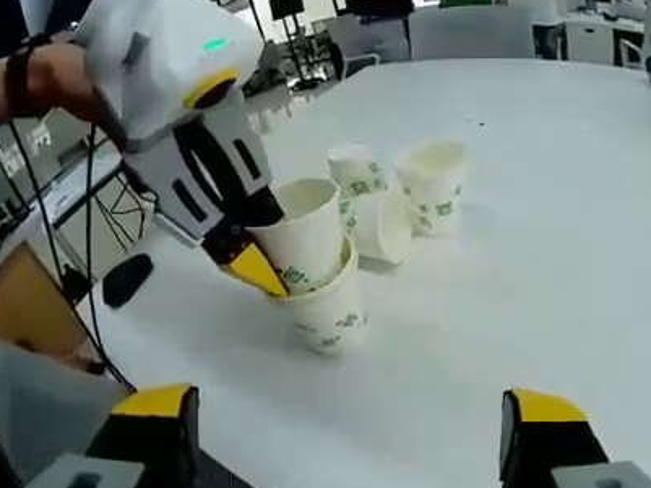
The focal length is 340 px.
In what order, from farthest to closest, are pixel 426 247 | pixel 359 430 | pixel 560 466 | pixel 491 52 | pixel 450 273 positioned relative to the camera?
1. pixel 491 52
2. pixel 426 247
3. pixel 450 273
4. pixel 359 430
5. pixel 560 466

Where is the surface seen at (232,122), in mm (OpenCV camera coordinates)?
(-57, -73, 191)

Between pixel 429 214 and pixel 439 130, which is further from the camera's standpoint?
pixel 439 130

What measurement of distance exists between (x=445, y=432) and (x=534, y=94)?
0.71 m

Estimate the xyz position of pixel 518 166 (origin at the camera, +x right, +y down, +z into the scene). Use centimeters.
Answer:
(26.6, -10.6, 40.9)

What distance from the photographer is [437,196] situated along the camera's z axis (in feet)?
1.04

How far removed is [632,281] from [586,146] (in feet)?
0.93

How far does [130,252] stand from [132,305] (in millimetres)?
166

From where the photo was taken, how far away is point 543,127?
47.3 cm

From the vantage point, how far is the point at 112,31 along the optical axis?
0.304 ft

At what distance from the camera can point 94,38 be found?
9.3 cm

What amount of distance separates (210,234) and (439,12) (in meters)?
1.15

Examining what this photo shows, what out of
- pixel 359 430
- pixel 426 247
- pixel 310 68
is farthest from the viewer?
pixel 310 68

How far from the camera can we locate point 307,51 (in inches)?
182.60

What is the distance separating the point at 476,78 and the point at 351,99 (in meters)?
0.34

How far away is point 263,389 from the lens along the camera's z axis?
0.27 metres

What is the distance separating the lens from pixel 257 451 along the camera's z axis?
22.9 cm

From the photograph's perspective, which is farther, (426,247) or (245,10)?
(245,10)

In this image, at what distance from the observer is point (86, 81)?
0.469ft

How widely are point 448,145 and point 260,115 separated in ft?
12.84

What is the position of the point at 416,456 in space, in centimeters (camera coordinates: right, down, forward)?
(5.9, 14.7, 19.5)

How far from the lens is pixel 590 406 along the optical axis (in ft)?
0.55

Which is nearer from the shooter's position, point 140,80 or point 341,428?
point 140,80
